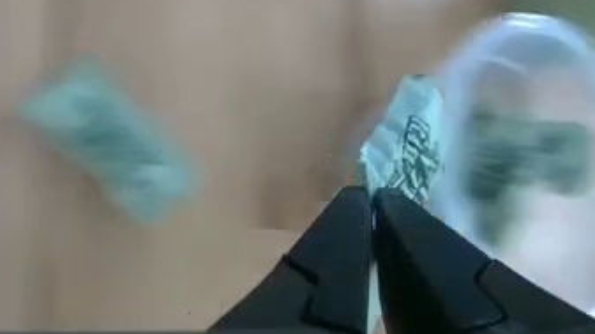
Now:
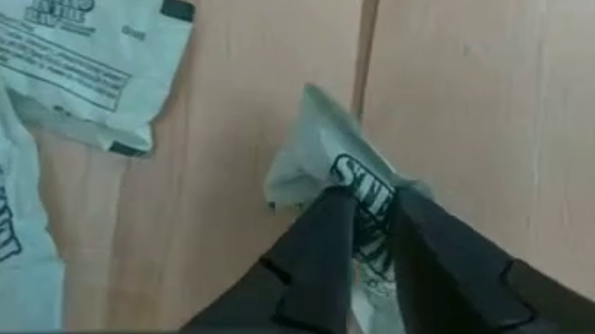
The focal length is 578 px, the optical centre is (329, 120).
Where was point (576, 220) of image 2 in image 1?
[194, 147]
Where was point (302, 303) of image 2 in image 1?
on the gripper
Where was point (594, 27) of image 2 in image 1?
[201, 40]
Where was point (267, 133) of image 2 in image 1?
out of view
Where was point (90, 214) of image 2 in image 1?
out of view
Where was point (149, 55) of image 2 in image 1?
out of view
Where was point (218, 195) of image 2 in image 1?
out of view
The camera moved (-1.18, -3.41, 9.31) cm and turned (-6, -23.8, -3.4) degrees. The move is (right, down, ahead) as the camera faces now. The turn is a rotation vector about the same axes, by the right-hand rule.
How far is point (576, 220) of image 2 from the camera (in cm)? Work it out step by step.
In image 1: (194, 147)
Lens distortion: small
With the camera's turn undone = (194, 147) rotated by (6, 23.8, 3.4) degrees = (438, 85)
Disparity in x = 438 - 576 = -138 px
Pixels from centre = 438 - 329 = 109 px
Depth = (focal length * move right - pixels from centre * move ahead) / disparity = (578 * (-1.18) - 109 * 9.31) / (-138) = (-682.04 - 1014.79) / (-138) = -1696.83 / (-138) = 12.3 cm
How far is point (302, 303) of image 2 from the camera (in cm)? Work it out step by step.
In image 1: it moves with the camera, so can't triangulate
Depth ~ 6.5 cm
